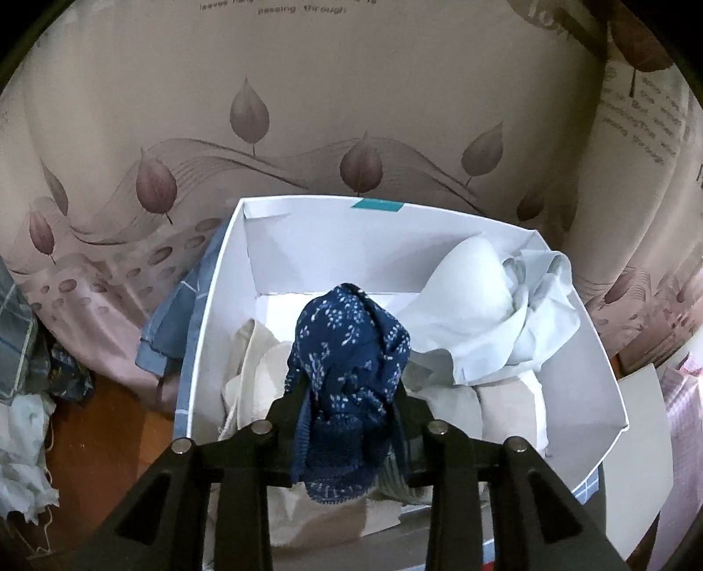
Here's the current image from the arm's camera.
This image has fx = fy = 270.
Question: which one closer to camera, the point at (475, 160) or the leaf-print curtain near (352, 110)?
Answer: the leaf-print curtain near (352, 110)

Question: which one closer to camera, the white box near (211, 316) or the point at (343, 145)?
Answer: the white box near (211, 316)

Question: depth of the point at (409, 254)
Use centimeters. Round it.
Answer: 25 cm

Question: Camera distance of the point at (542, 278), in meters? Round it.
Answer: 0.16 m

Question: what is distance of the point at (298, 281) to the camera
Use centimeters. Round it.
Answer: 26 cm

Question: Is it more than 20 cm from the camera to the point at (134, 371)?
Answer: yes

